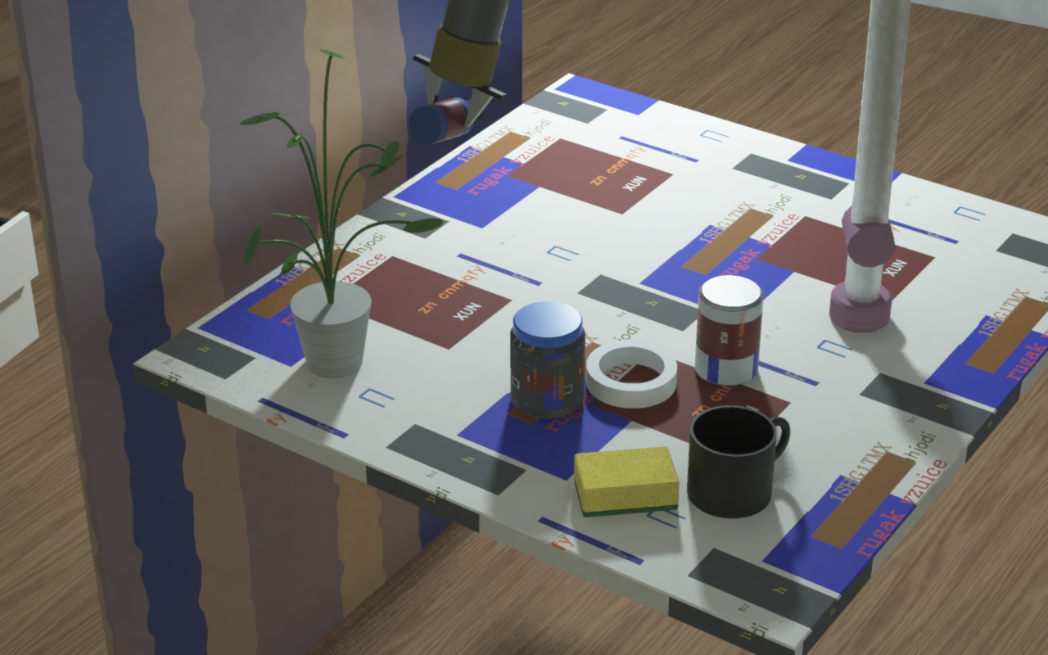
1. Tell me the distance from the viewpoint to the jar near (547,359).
Seen from the camera, the jar near (547,359) lies at a depth of 7.4 feet.
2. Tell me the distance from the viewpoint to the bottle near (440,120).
Seen from the camera, the bottle near (440,120) lies at a depth of 7.5 feet.
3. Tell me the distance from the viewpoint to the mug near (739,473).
Seen from the camera, the mug near (739,473) lies at a depth of 6.9 feet.
